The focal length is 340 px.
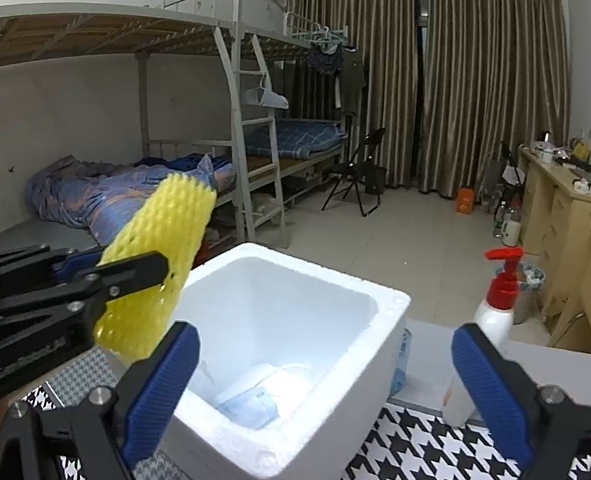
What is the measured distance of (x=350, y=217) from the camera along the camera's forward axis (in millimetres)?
2901

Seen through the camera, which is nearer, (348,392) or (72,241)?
(348,392)

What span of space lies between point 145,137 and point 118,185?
117.6cm

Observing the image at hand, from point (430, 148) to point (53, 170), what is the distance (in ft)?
11.45

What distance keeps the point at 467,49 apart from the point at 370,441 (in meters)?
3.73

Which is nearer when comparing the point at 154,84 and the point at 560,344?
the point at 560,344

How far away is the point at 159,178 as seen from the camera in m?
1.61

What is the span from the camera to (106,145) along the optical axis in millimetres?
2134

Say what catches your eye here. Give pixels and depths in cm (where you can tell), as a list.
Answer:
- foam net (168, 229)
- pump bottle (498, 307): 24.5 cm
- foam box (325, 428): 15.2 cm

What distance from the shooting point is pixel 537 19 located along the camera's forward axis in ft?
7.28

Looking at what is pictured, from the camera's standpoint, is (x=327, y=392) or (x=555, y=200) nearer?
(x=327, y=392)

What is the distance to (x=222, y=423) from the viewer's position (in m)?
0.15

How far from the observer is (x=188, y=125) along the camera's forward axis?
2819mm

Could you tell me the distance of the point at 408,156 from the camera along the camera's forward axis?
3554 mm

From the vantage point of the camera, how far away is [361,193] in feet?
11.36

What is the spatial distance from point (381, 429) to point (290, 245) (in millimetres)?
2117

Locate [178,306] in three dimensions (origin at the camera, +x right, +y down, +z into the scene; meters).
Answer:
(-0.097, 0.055, 0.260)

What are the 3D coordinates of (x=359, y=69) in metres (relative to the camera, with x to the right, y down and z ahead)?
(0.682, -1.883, 3.294)
